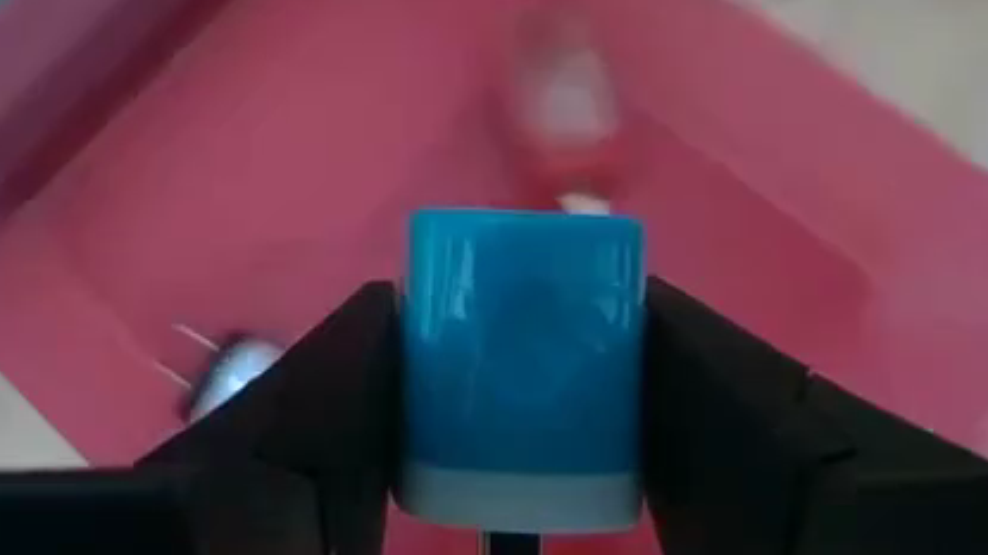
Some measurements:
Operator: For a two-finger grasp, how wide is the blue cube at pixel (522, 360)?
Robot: 2.5 centimeters, roughly.
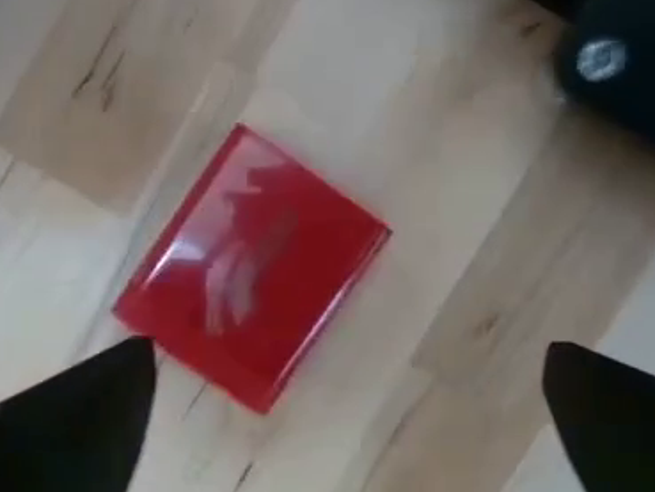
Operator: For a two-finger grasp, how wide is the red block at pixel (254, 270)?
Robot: 4.4 centimeters, roughly.
